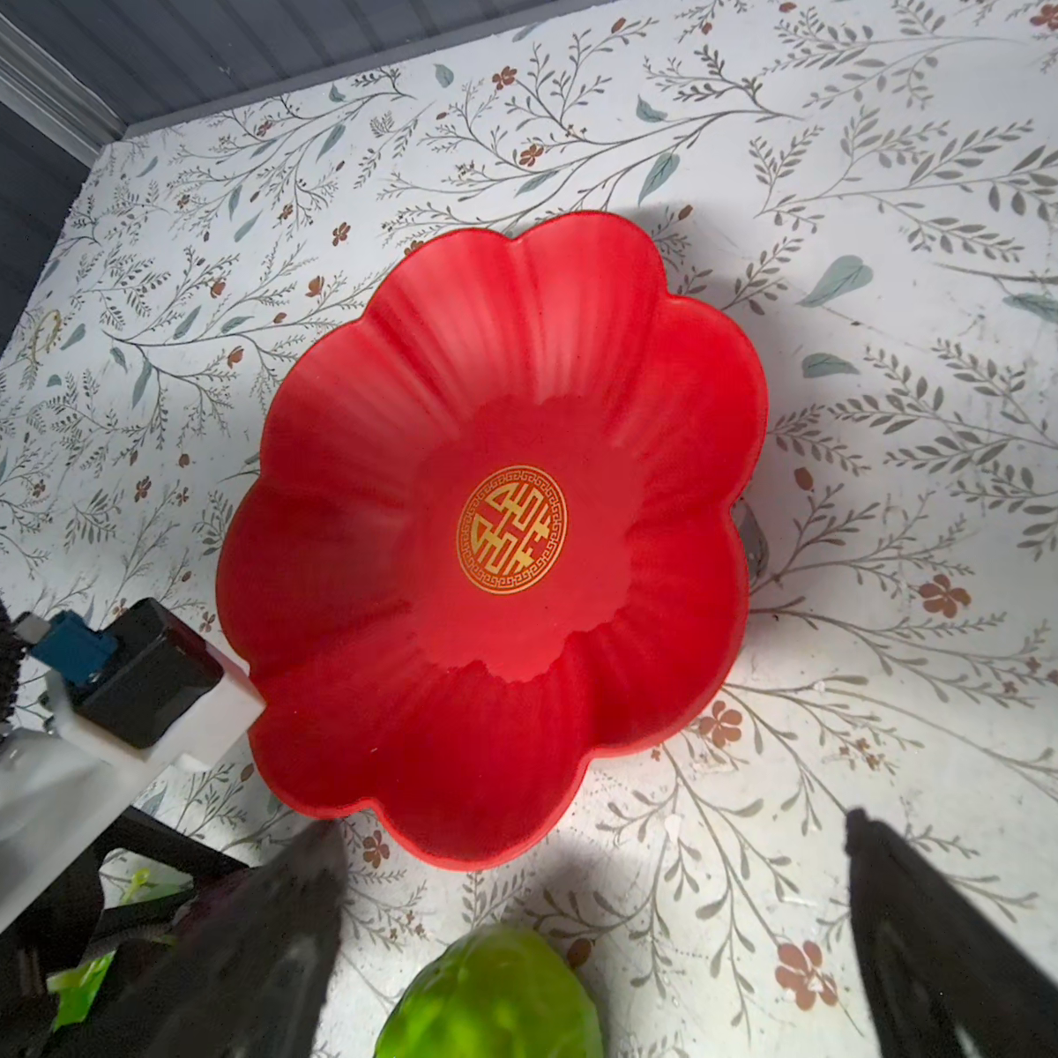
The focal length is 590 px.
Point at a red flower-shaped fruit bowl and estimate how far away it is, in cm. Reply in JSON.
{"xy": [486, 570], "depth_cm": 28.1}
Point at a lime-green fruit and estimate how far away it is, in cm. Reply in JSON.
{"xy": [498, 1001], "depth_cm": 17.7}
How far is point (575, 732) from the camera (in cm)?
21.3
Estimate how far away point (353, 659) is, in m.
0.27
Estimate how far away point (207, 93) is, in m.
0.58
